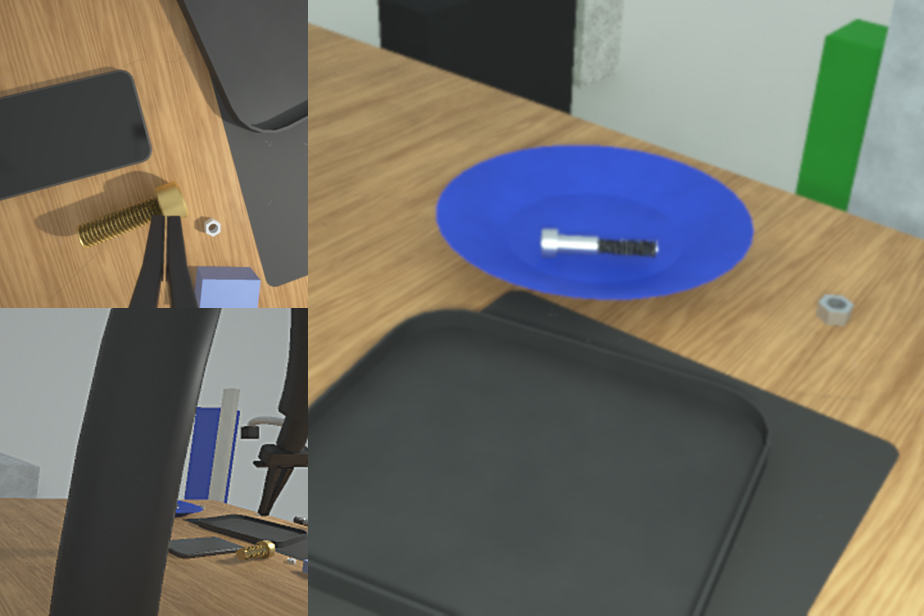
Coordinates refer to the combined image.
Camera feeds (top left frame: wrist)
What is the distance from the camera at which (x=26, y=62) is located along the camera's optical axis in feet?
0.637

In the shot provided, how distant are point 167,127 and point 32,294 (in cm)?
18.3

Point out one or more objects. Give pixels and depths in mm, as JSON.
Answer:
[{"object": "nut", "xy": [213, 231], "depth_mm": 210}, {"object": "bolt", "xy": [134, 216], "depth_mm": 185}, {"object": "block", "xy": [226, 288], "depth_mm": 198}, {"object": "phone", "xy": [52, 136], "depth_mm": 192}]

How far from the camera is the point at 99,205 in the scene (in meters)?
0.207

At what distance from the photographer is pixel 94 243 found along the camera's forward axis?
0.188 m

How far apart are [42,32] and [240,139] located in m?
0.183

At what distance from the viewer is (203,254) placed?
0.216 metres

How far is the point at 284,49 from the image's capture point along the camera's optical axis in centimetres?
19.9

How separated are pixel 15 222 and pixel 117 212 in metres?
0.087

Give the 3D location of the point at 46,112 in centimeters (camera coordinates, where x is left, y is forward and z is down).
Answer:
(8.2, 19.0, -3.2)

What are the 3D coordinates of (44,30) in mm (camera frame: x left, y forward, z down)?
(85, 192, -97)

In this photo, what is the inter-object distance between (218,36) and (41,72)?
0.146 metres

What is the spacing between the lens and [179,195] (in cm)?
18.0

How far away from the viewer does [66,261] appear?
21.0cm

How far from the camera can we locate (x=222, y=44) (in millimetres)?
196
